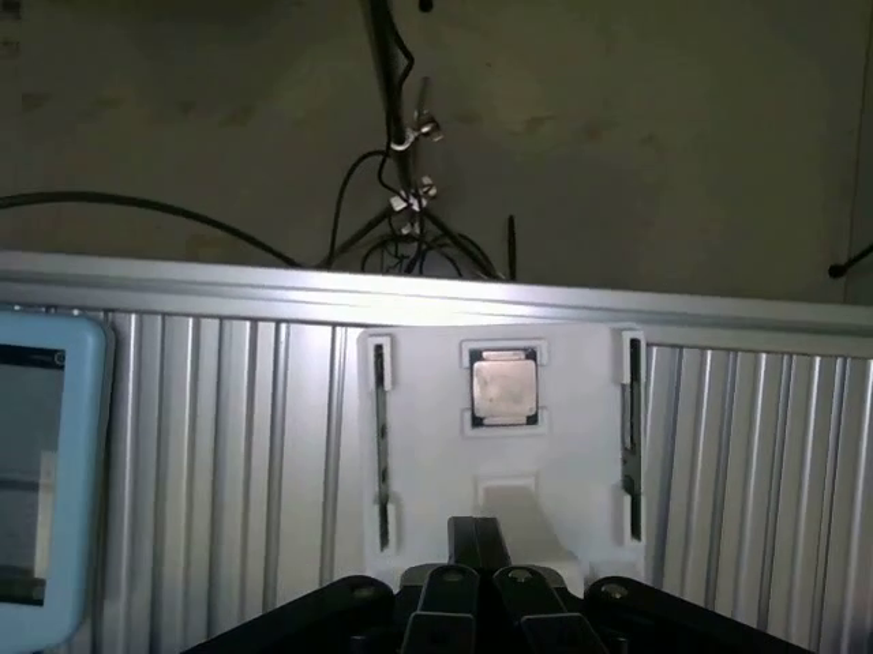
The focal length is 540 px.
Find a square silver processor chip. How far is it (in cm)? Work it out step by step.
Location: (501, 374)
Edges: (503, 351), (505, 424)
Span in pixels = sqrt((505 - 503)^2 + (424 - 351)^2) = 73 px
Physical span ≈ 4.9 cm
Depth = focal length * physical span / span in pixels = 540 * 4.9 / 73 = 36.2 cm
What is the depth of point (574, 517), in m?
0.374
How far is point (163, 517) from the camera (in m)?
0.375
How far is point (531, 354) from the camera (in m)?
0.359
